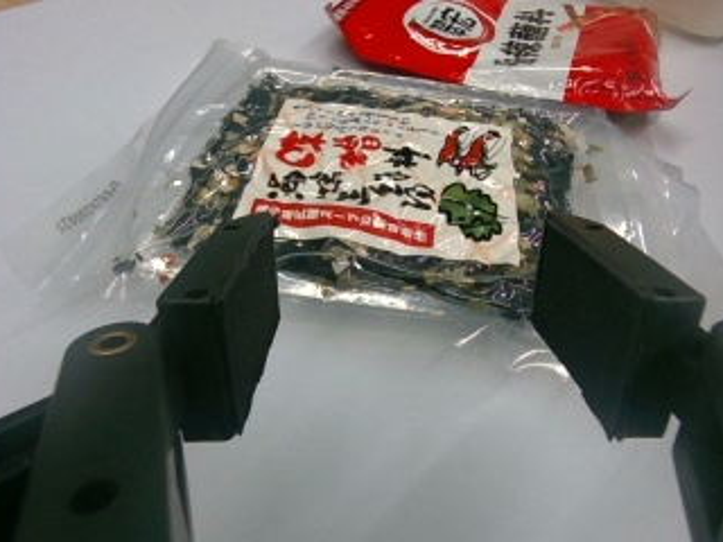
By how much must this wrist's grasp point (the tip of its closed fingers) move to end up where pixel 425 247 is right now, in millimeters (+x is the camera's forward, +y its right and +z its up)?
(88, 18, 5)

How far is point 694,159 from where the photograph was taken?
0.262 metres

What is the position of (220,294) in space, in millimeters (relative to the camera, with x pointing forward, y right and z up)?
(77, -22, -4)

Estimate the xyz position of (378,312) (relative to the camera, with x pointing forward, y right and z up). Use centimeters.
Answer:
(19.3, 0.7, -1.6)

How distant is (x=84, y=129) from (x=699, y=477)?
293 millimetres

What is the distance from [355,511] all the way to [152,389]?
0.344 ft

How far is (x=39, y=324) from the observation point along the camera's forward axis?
18.6 centimetres

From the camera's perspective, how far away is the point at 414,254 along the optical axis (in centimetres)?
19.3

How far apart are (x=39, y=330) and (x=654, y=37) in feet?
1.199

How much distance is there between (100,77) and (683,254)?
0.328 meters

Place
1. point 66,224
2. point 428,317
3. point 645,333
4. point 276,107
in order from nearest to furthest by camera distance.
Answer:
point 645,333 → point 428,317 → point 66,224 → point 276,107

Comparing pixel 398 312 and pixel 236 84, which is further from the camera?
pixel 236 84

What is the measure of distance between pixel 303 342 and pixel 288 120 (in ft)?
0.403

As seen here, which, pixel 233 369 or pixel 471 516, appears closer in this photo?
pixel 233 369

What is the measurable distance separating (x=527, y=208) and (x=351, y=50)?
17.8 centimetres

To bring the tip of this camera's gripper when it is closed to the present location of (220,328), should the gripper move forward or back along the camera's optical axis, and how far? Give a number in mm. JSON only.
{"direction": "back", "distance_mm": 30}

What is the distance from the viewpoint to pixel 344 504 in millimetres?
149

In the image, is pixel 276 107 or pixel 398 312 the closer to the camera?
pixel 398 312

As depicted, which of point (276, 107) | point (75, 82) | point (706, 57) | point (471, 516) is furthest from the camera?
point (706, 57)

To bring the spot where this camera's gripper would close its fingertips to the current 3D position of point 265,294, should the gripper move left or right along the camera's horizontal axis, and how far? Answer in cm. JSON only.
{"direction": "left", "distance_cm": 2.8}

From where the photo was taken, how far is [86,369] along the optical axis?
69 mm

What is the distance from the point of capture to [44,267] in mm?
197

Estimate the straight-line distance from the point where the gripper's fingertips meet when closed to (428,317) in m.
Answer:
0.077

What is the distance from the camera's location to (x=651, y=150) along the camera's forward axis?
266 mm

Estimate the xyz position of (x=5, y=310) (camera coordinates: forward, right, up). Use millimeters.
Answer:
(189, -135, -15)

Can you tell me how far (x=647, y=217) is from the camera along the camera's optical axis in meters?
0.219

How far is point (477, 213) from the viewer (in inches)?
8.16
